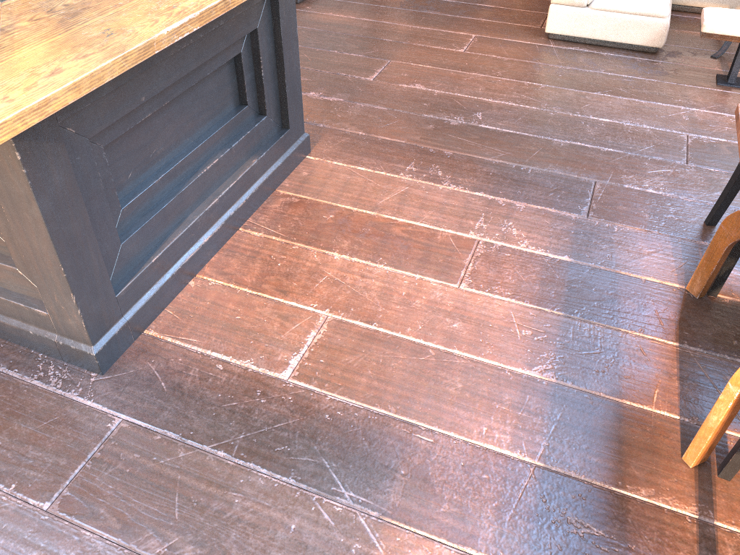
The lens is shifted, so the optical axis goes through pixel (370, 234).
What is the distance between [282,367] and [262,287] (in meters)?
0.41

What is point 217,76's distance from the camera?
2560 mm

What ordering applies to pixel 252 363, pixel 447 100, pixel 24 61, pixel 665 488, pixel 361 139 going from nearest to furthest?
pixel 24 61 → pixel 665 488 → pixel 252 363 → pixel 361 139 → pixel 447 100

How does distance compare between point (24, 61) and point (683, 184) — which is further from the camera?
point (683, 184)

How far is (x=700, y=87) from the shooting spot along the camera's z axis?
3845 mm

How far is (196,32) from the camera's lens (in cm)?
218

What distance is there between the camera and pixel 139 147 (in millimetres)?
2224

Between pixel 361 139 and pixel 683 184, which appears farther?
pixel 361 139

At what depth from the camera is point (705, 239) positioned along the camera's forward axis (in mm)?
2680

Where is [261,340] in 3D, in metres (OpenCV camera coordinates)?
(-0.38, 0.37, 2.23)

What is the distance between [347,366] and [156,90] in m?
1.11

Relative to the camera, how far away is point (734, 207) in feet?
9.40

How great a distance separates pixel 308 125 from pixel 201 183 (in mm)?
1100

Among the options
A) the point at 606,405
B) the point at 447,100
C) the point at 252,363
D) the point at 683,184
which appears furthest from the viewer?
the point at 447,100

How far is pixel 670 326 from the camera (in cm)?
229

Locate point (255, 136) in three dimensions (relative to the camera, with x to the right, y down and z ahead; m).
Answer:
(-0.50, -0.43, 2.80)

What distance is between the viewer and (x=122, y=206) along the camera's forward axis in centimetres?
217

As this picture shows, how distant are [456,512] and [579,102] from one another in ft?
8.71

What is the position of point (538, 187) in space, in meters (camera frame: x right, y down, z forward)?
(0.79, -0.22, 2.99)

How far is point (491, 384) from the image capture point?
2079mm

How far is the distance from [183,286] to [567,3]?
322cm

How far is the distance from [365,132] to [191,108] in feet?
3.79
